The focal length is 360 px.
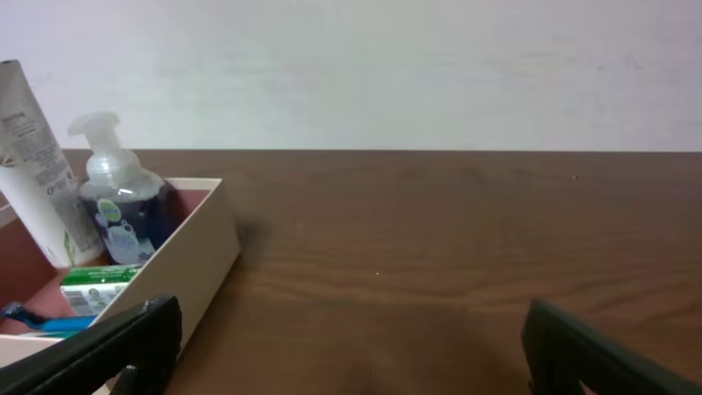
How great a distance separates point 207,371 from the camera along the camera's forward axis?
0.891ft

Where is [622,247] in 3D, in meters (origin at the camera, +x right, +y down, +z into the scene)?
(0.286, 0.054, 0.367)

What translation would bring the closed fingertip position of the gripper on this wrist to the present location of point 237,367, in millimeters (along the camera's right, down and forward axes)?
(-85, 97, 178)

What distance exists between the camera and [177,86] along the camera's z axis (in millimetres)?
610

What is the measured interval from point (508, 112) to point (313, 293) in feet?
1.369

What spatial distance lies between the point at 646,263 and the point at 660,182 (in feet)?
0.657

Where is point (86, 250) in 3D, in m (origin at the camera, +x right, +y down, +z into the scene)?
(-0.256, 0.054, 0.345)

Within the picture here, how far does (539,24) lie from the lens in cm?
48.3

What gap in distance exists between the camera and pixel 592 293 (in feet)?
1.037

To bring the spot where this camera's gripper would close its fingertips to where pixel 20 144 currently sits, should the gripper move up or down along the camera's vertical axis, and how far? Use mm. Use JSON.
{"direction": "up", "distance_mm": 78}

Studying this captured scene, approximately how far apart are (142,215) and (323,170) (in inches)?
11.11

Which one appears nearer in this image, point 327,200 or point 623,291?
point 623,291

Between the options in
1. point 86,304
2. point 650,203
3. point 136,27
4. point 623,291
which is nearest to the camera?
point 86,304

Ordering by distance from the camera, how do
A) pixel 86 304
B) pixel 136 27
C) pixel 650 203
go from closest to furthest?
pixel 86 304
pixel 650 203
pixel 136 27

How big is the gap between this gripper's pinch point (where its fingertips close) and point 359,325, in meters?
0.220

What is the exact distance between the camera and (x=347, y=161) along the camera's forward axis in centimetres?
57.8

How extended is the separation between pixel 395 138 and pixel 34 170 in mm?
465

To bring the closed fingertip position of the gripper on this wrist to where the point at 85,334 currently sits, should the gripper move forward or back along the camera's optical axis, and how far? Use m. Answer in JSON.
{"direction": "back", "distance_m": 0.027}

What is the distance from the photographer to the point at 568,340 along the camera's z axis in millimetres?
76

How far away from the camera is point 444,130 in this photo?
57.9cm

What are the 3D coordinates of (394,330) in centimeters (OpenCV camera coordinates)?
(3.9, 11.2, 29.4)

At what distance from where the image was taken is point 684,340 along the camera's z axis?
272 millimetres

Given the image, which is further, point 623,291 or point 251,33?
point 251,33

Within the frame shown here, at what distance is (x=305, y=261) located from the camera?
0.375m

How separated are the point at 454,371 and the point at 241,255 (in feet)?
0.795

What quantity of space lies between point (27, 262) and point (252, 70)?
0.389m

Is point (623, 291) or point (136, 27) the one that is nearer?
point (623, 291)
